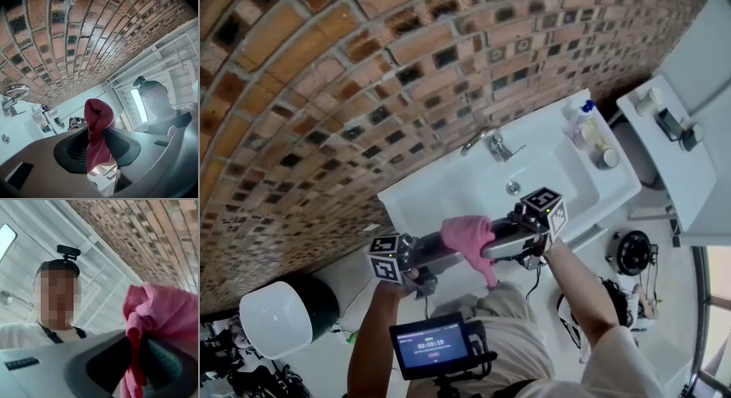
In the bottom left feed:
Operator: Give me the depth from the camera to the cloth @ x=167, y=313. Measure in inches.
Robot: 3.6in
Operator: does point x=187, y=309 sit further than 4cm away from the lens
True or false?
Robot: True
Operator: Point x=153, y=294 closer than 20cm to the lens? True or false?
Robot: True
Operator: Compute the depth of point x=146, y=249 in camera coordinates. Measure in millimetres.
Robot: 599mm
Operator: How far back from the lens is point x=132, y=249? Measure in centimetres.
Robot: 78.3cm
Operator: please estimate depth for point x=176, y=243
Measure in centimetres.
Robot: 33.4cm
